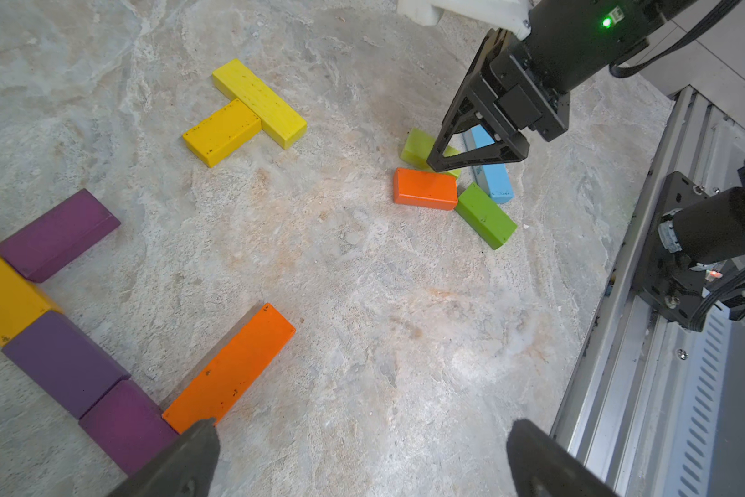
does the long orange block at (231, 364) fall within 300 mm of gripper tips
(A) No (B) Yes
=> B
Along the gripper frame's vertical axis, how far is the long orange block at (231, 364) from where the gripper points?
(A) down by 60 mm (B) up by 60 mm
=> A
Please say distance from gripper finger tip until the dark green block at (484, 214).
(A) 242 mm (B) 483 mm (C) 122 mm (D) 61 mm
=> A
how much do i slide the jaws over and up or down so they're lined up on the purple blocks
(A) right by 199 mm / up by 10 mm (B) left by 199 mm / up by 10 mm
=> B
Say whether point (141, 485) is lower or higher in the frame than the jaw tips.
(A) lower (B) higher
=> A
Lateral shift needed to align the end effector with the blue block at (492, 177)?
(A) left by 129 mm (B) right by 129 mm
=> B
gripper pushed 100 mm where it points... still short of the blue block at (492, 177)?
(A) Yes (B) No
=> A
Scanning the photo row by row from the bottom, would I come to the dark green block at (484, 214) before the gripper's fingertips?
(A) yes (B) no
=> B
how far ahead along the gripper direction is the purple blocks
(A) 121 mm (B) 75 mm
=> A
